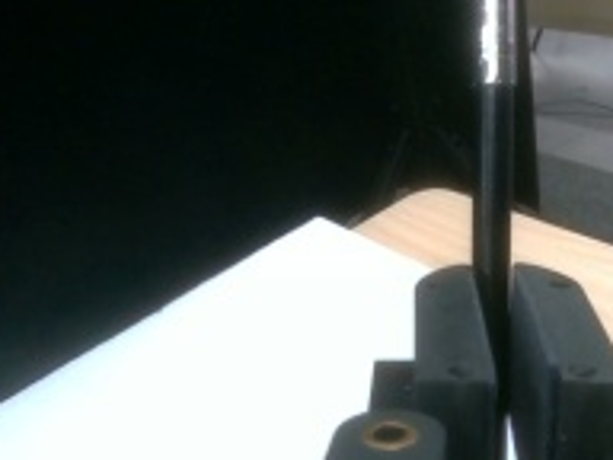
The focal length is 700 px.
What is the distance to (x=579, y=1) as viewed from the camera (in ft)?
5.534

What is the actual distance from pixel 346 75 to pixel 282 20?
13.5 centimetres

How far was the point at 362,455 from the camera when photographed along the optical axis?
0.212 feet

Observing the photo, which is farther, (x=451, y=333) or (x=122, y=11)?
(x=122, y=11)

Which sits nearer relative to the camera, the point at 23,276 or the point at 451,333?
the point at 451,333

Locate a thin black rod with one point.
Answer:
(493,167)

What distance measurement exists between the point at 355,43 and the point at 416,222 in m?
0.643

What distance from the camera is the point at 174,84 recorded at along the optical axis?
2.962ft

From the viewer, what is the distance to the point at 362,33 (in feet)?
3.513

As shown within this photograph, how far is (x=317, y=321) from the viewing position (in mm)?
387

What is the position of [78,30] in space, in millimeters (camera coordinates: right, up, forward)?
(-242, 215, 824)

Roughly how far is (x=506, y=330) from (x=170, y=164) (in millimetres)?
857

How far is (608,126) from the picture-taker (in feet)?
6.563

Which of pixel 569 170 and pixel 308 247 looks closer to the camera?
pixel 308 247

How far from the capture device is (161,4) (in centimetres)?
87.5

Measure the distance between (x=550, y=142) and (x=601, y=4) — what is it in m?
0.474

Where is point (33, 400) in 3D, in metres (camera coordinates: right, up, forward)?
(-0.143, -0.092, 0.395)

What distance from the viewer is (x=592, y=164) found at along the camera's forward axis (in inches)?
72.39
